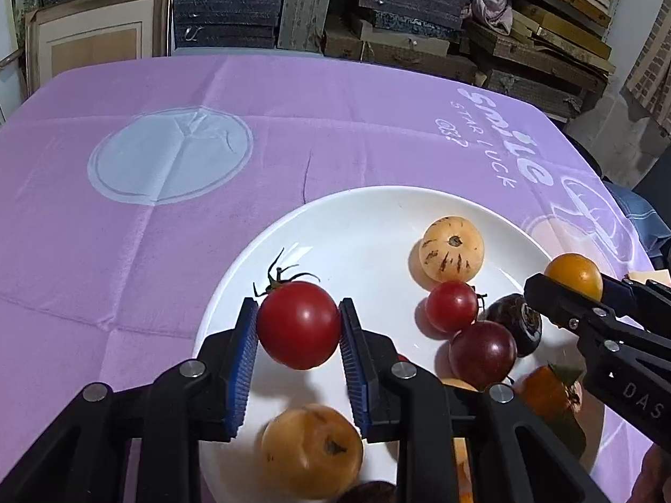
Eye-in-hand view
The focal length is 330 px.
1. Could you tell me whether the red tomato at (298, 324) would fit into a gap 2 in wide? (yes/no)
yes
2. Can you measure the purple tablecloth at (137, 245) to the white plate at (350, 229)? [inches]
Close to 5.9 in.
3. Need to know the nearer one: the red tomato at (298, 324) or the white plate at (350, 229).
The red tomato is nearer the lens.
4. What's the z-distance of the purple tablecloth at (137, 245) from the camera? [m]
The depth is 0.216 m.
